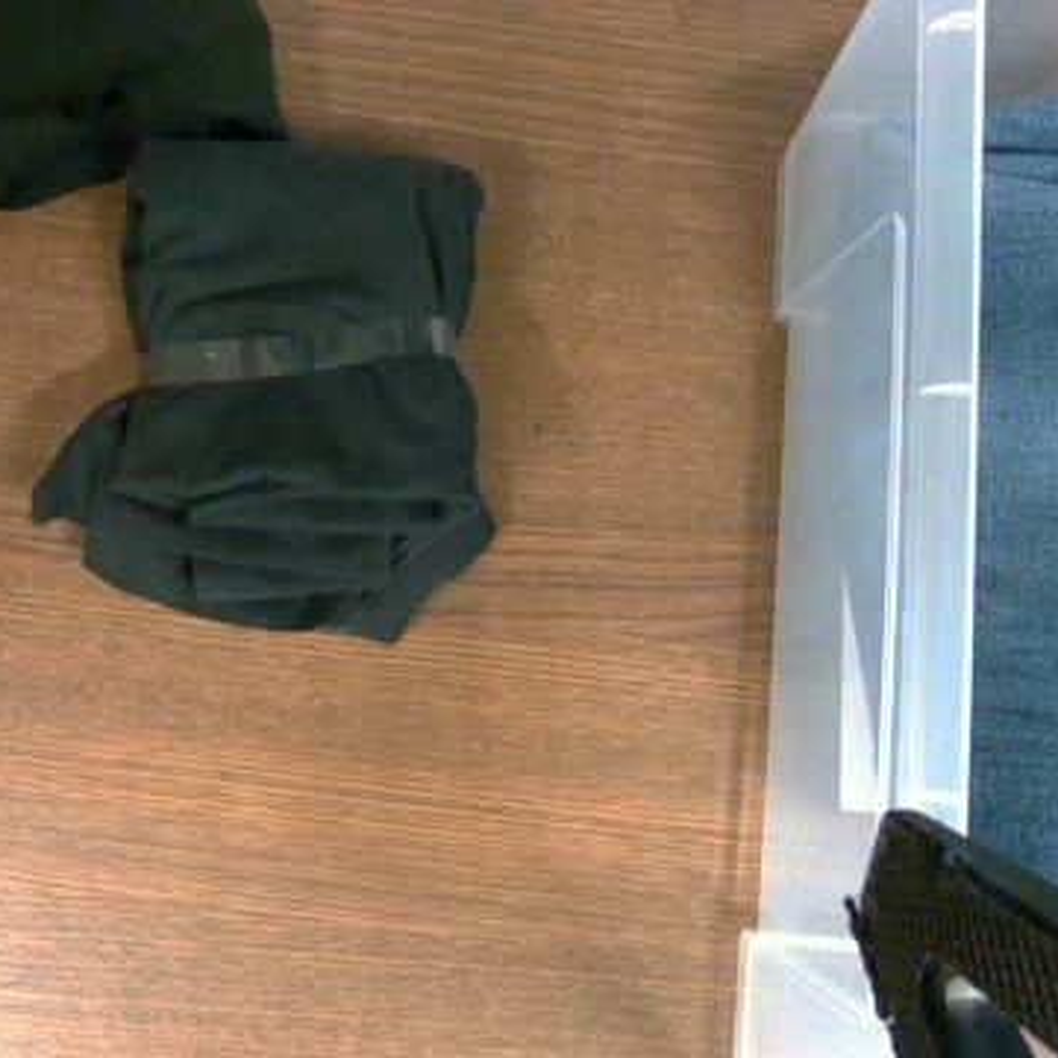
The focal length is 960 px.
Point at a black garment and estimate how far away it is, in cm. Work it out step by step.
Pixel: (268, 486)
Edges: (250, 623), (311, 148)
Span in the image = √((311 - 250)² + (623 - 148)²) = 479 px
Real span ≈ 15.2 cm
Distance = focal length × real span / span in the image = 960 × 15.2 / 479 = 30.5 cm
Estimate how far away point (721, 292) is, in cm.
33.7
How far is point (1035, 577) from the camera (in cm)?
27.9
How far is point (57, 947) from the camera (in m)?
0.310
